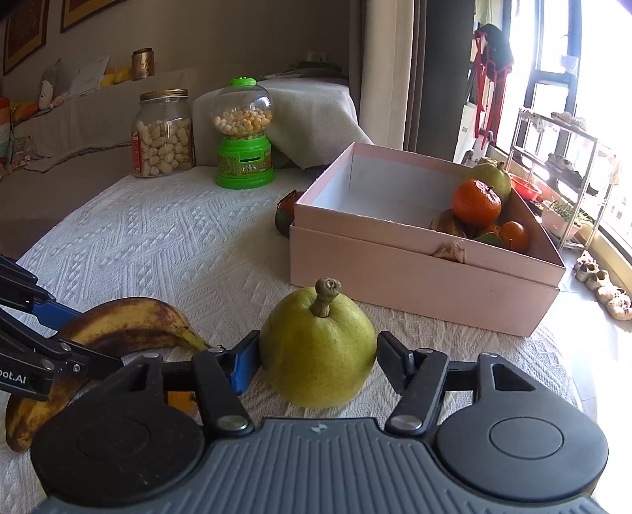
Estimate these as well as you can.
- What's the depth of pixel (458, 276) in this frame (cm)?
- ~17.7 cm
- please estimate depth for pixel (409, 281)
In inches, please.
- ~7.5 in
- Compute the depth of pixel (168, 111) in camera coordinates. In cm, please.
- ~38.3 cm
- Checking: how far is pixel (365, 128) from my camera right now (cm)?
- ~54.0 cm
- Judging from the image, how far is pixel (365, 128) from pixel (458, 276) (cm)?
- ~45.9 cm
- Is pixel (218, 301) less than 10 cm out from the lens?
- nope
